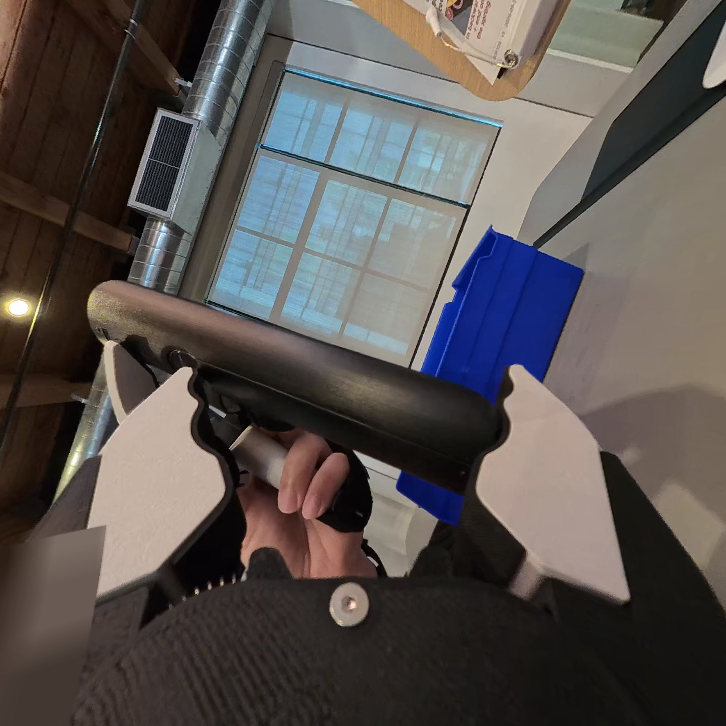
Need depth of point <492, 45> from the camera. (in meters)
0.268 meters

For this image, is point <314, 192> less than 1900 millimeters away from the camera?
no

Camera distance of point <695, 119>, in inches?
10.0 inches

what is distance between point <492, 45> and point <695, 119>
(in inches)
6.2 inches

